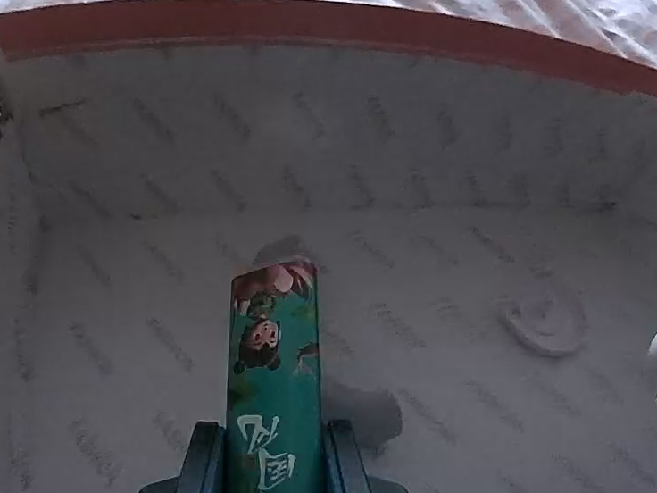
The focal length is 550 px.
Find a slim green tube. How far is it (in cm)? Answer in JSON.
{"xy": [276, 412], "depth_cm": 11.5}
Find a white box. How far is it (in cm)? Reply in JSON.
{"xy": [453, 269], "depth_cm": 21.0}
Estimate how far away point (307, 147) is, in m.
0.192
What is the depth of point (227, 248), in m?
0.203
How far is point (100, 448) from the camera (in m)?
0.155
